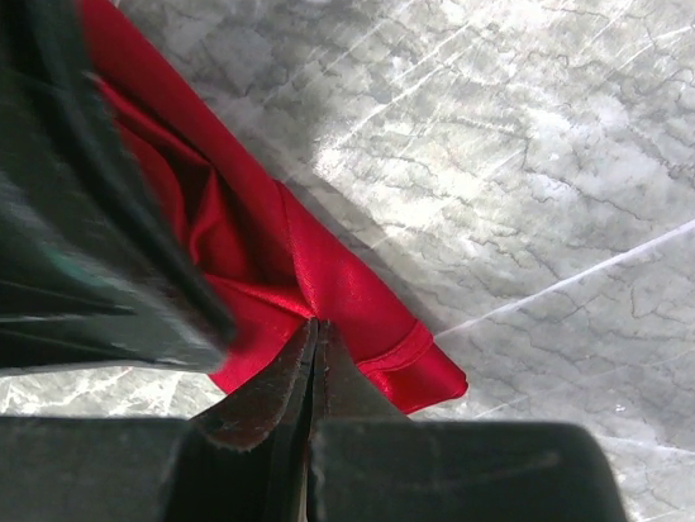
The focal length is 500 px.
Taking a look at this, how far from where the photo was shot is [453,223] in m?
0.16

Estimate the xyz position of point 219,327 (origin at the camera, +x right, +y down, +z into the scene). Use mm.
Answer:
(-38, 20, 147)

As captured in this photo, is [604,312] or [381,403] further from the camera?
[604,312]

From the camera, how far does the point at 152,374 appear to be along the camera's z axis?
218 millimetres

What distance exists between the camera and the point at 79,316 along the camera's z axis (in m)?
0.12

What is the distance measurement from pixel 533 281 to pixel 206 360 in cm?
10.3

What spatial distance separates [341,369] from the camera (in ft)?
0.34

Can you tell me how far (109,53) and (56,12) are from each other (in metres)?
0.06

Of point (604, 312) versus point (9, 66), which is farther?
point (604, 312)

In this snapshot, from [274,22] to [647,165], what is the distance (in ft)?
0.37

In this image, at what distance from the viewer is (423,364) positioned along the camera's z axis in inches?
6.26

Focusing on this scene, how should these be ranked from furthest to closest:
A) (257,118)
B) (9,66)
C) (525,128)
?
(257,118)
(525,128)
(9,66)

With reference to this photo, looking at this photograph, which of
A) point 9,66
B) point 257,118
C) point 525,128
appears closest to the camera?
point 9,66

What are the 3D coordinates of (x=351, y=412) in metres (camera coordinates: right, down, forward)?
(0.001, 0.025, 0.081)

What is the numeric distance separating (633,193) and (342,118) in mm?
86

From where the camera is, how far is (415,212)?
159 millimetres

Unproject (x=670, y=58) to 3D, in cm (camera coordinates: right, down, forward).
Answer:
(8.1, -5.1, 12.7)

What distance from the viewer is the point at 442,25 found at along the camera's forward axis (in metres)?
0.14

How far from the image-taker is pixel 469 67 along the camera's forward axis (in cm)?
14.0

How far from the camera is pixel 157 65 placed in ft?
0.50

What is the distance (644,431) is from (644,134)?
0.10 metres

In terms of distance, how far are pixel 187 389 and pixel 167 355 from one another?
80 mm
